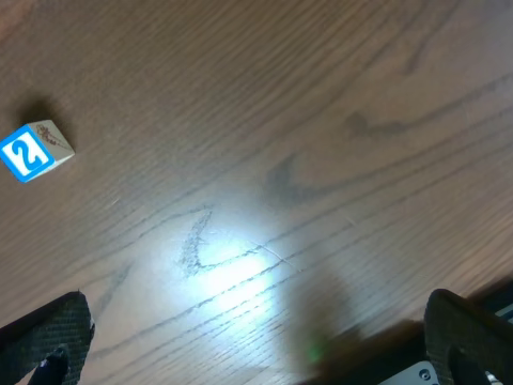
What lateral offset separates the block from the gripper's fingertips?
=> left by 5.6 in
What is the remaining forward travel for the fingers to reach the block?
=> around 5.6 in
